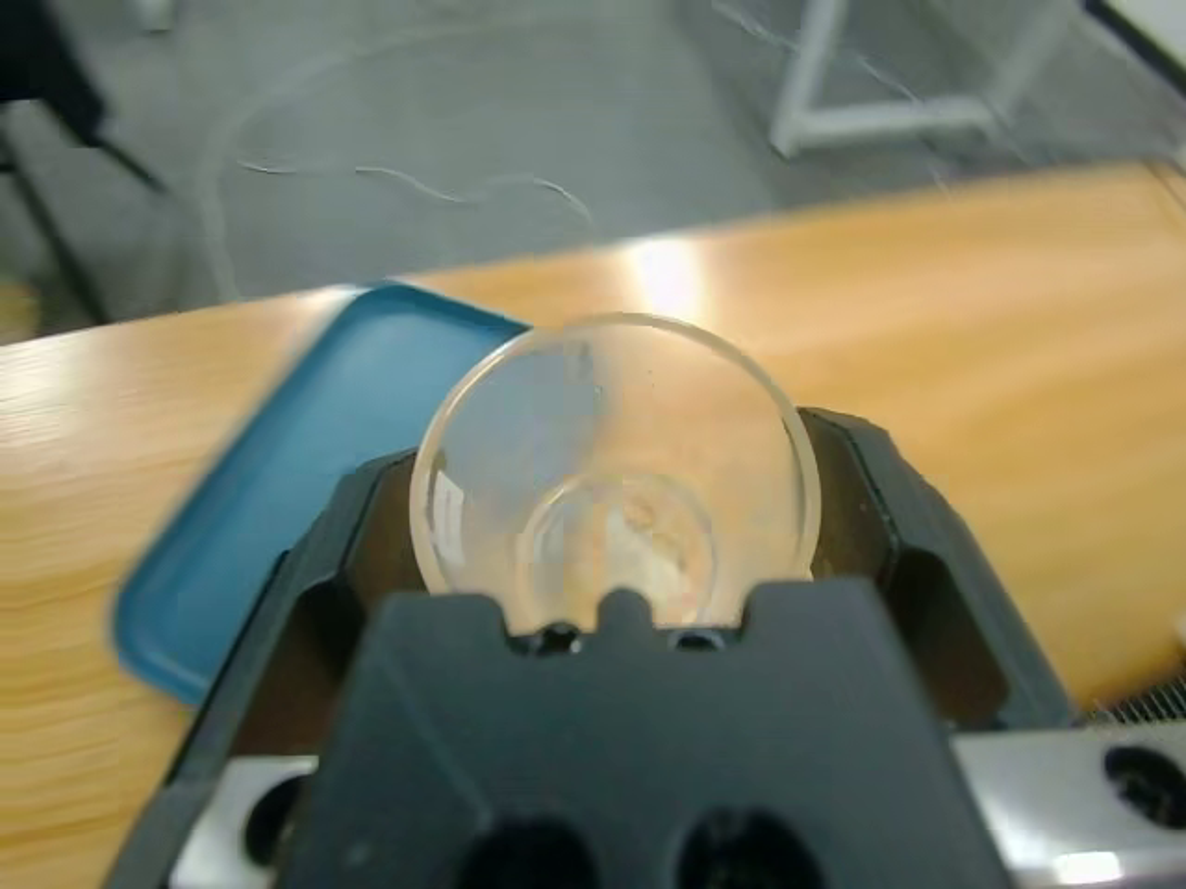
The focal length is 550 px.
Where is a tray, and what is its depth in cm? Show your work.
Location: (297, 463)
Endpoints: (129, 667), (448, 301)
Size in pixels = sqrt((448 - 129)^2 + (667 - 301)^2) = 486 px
Real size ≈ 24.0 cm
Depth = focal length * real size / size in pixels = 550 * 24.0 / 486 = 27.2 cm
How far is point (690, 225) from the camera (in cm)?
146.7
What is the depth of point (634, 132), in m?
1.631
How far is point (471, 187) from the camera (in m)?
1.495
